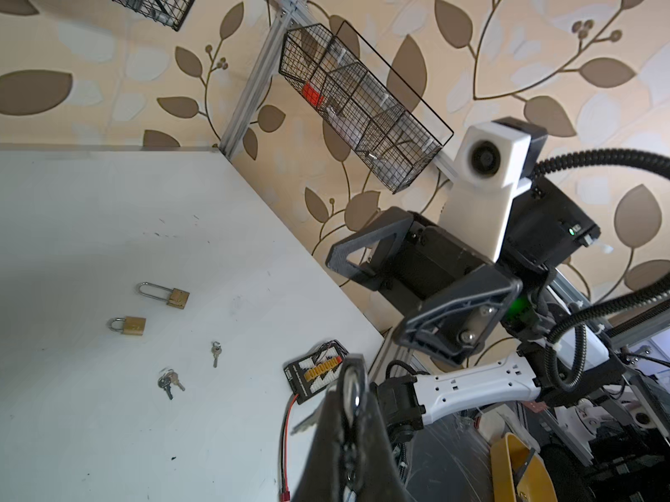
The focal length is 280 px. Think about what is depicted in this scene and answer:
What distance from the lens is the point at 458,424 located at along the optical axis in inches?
28.10

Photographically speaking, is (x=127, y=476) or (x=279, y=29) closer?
(x=127, y=476)

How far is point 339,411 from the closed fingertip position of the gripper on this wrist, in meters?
0.015

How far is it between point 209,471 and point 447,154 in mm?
689

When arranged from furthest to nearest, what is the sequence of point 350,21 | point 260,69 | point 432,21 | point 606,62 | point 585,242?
point 260,69 > point 350,21 > point 432,21 > point 606,62 > point 585,242

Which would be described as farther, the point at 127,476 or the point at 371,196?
the point at 371,196

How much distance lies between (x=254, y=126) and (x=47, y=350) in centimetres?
69.0

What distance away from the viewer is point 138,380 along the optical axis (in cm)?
39.8

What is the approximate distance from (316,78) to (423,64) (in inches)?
9.51

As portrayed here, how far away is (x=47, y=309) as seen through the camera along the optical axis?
39.2 centimetres

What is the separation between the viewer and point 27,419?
1.059 feet

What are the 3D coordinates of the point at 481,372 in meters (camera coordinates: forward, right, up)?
(0.458, 0.248, -0.191)

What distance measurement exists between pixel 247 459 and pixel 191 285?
0.287 metres

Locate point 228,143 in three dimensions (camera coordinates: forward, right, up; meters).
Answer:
(0.879, -0.324, 0.307)

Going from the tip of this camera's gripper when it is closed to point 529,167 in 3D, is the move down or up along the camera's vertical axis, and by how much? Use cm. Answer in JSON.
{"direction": "up", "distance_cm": 9.9}

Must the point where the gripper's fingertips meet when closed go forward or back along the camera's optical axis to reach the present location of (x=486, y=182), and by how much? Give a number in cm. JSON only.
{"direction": "forward", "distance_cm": 7.6}

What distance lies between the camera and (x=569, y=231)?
21.6cm

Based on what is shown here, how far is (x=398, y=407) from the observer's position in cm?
45.6

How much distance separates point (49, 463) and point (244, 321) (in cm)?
27.9

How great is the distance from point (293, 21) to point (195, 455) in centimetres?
84.7

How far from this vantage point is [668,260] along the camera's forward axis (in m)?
0.506

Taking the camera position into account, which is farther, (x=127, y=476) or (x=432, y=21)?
(x=432, y=21)

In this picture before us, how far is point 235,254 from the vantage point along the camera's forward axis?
64.0 centimetres

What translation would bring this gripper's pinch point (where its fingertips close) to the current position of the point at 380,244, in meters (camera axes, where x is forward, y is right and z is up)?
(0.116, 0.030, 0.056)

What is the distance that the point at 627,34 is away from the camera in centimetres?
45.7

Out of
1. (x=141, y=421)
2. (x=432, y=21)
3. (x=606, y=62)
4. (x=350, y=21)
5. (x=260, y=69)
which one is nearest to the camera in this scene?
(x=141, y=421)

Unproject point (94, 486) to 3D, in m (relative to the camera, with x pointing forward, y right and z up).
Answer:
(0.319, -0.258, -0.237)
